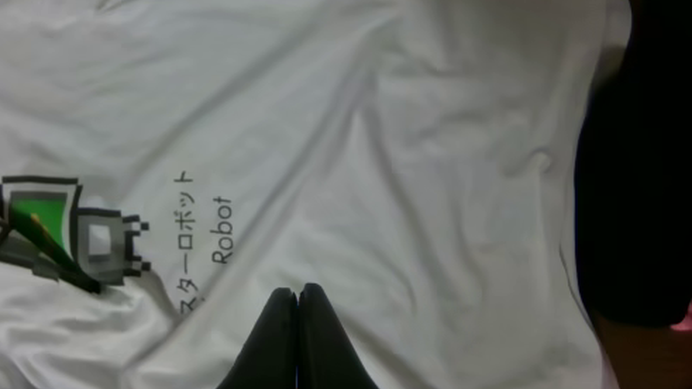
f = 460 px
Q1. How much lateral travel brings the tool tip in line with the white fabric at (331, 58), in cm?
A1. For the white fabric at (331, 58): 2.2 cm to the right.

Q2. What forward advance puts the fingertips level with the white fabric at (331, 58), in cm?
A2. Estimated 24.6 cm.

